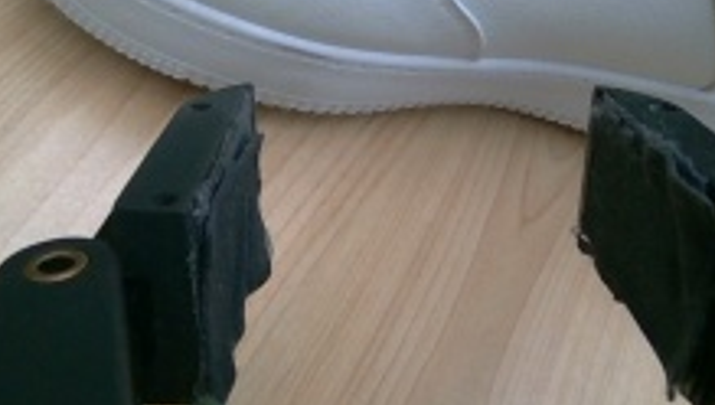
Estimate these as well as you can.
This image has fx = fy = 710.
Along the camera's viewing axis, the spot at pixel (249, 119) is 0.101 meters out.
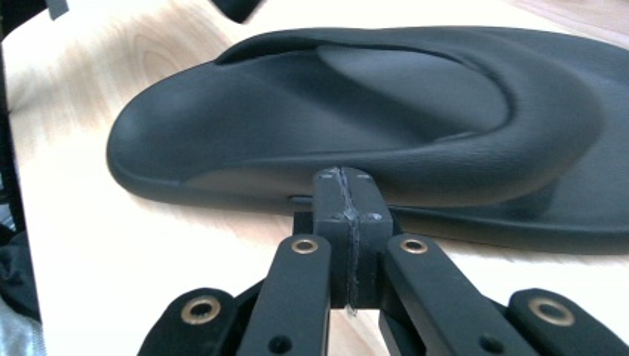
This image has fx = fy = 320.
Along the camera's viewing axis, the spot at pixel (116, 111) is 0.239 meters out.
